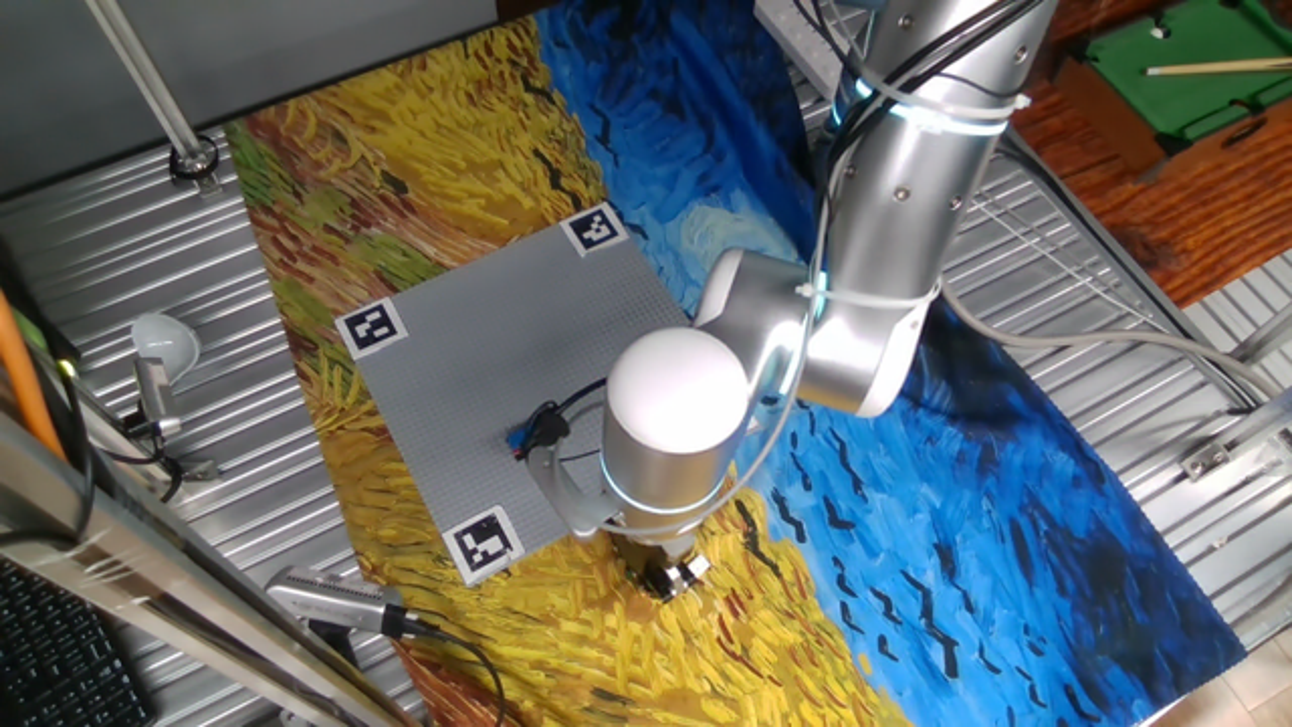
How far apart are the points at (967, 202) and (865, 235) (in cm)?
7.1
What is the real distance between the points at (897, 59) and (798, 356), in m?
0.215
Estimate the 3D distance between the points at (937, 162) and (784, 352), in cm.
16.4
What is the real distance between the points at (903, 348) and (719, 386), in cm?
16.5
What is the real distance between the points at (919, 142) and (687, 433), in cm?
23.4
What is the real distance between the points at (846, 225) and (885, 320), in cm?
7.4
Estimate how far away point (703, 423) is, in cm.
57.6
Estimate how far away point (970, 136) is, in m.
0.583
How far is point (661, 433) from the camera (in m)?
0.583
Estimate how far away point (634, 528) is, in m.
0.746
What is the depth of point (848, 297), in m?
0.656
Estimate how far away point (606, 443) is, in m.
0.674
